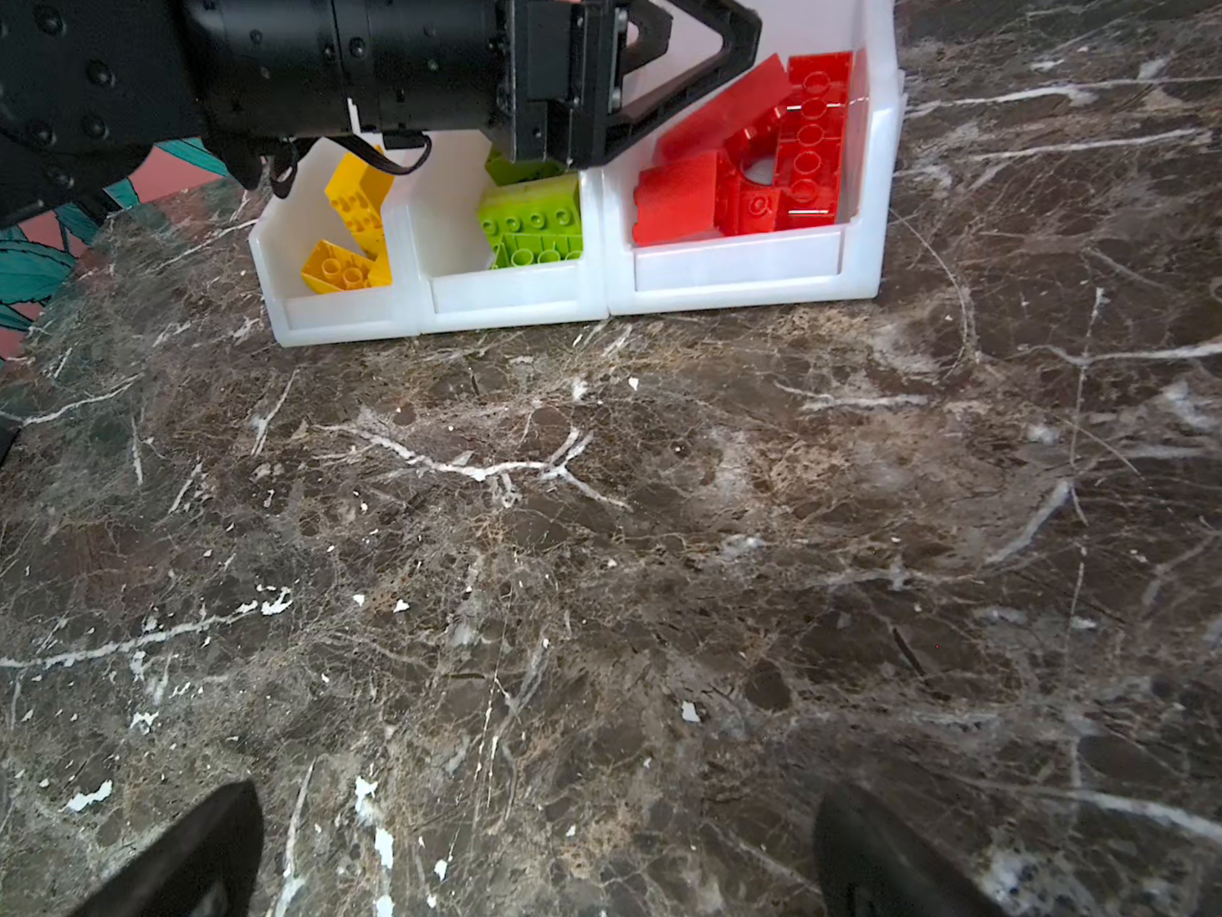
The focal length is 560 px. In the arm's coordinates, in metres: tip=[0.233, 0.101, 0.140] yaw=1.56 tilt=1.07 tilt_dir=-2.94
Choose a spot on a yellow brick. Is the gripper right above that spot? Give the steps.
Yellow brick: pixel (358, 186)
Going straight down, the gripper lands at: (668, 846)
Offset right in the picture ≈ -0.154 m
Offset up in the picture ≈ 0.353 m
Picture right, in the arm's axes = (cos(yaw), sin(yaw)) = (cos(1.56), sin(1.56)) = (0.011, 1.000)
Picture up, in the arm's axes = (-sin(yaw), cos(yaw)) = (-1.000, 0.011)
Move = offset right × picture right + offset up × picture up = -0.154 × (0.011, 1.000) + 0.353 × (-1.000, 0.011) = (-0.355, -0.150) m
Target = tip + move = (0.233, 0.101) + (-0.355, -0.150) = (-0.122, -0.049) m
Distance to move = √((-0.355)² + (-0.150)²) = 0.385 m
Lined up (within 0.02 m)? 0.385 ≥ 0.02, so no
